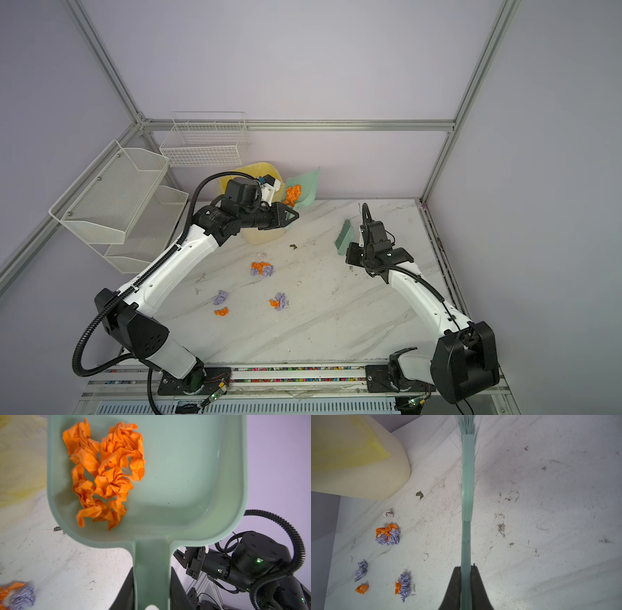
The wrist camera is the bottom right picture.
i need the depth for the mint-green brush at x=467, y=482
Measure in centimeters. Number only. 8.7
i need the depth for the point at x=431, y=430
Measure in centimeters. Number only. 35.7
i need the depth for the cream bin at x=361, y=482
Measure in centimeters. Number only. 28.1
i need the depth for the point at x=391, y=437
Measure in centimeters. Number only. 34.0
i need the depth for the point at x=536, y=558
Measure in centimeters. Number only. 20.3
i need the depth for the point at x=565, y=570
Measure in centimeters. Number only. 18.5
